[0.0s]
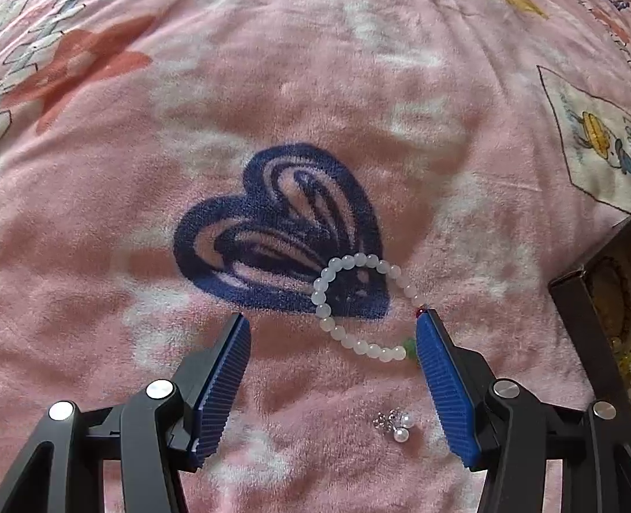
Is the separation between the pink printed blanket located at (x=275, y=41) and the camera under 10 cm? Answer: No
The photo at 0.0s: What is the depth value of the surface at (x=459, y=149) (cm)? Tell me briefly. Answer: 23.1 cm.
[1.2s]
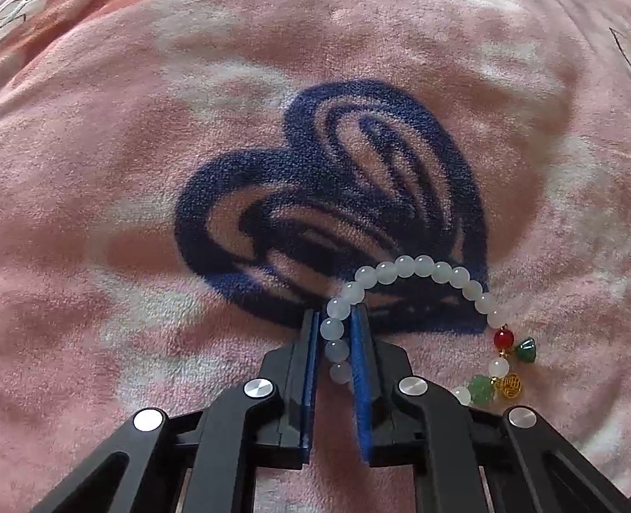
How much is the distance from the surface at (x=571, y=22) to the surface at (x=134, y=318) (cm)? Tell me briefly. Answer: About 34.0 cm apart.
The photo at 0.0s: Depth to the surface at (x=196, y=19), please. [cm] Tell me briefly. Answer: Roughly 27.3 cm.
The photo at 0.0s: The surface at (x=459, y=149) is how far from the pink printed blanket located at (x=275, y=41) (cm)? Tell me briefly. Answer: Around 17.7 cm.
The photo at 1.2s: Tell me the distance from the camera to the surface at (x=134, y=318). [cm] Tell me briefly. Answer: About 11.3 cm.
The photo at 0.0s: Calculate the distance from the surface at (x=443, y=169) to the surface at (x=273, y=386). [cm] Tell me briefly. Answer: Estimated: 17.4 cm.
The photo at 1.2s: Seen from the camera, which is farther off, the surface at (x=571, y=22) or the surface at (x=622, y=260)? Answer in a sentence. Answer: The surface at (x=571, y=22) sits farther back.
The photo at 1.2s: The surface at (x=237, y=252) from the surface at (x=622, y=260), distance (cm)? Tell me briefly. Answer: About 17.8 cm, straight-line.
